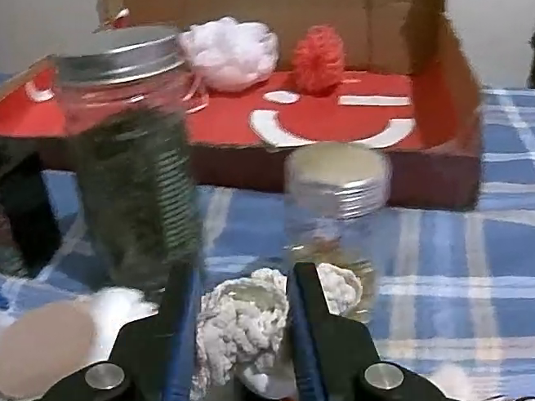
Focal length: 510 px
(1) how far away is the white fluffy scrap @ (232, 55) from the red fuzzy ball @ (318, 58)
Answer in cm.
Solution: approximately 8 centimeters
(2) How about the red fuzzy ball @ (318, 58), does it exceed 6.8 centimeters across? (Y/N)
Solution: N
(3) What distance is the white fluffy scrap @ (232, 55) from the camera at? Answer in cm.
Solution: approximately 47 centimeters
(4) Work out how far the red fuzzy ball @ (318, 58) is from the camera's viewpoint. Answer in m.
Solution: approximately 0.46 meters
